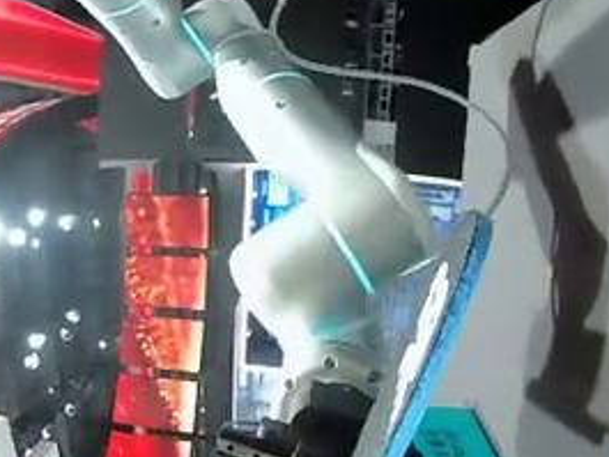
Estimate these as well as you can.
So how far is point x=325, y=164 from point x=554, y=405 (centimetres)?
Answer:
About 34.5 cm.
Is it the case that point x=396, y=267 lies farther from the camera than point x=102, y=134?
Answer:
No.
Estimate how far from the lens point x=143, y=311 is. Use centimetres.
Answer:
The camera is 594.0 cm from point x=143, y=311.
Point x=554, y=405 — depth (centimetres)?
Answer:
Close to 44.4 cm.
